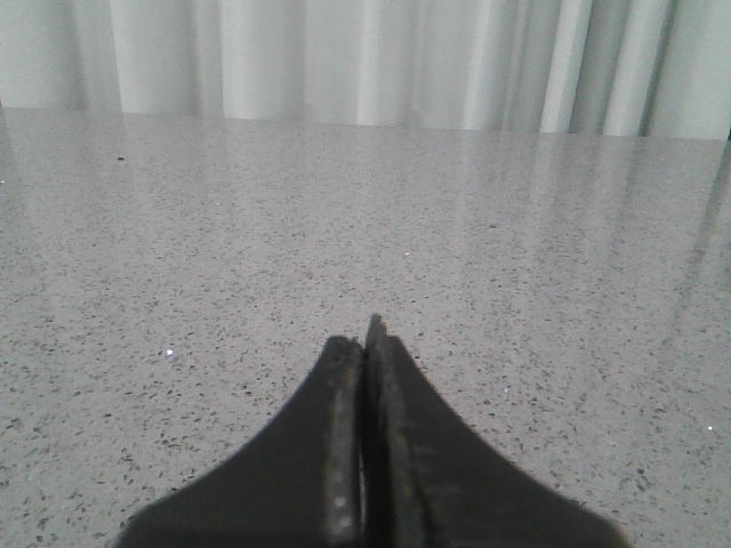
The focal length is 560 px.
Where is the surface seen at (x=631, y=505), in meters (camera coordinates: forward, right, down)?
(0.190, 0.089, 0.086)

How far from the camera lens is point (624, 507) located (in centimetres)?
18.9

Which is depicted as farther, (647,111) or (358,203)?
(647,111)

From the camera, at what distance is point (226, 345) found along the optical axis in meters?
0.264

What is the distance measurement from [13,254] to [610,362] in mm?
341

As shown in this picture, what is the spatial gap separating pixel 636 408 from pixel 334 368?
183 mm

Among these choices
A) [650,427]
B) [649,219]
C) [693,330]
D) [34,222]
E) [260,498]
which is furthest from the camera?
[649,219]

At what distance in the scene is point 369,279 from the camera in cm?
33.1

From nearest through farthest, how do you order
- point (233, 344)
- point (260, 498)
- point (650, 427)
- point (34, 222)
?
point (260, 498) < point (650, 427) < point (233, 344) < point (34, 222)

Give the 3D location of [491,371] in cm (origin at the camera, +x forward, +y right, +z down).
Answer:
(25.4, 5.7, 5.6)

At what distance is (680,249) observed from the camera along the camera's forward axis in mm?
391

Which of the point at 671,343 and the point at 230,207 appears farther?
the point at 230,207

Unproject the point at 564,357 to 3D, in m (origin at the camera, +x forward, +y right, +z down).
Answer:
(0.267, 0.094, 0.052)

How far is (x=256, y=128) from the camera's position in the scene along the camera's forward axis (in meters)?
0.681

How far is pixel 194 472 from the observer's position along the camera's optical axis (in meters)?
0.194

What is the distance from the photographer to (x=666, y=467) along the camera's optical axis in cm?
20.6

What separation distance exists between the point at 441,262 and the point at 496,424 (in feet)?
0.481

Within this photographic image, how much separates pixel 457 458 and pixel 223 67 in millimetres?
713

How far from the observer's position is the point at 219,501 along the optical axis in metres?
0.061

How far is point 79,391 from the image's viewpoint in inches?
9.08

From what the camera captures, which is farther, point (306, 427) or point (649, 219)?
point (649, 219)

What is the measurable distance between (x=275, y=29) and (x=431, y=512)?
712 millimetres

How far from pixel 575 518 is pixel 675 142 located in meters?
0.754
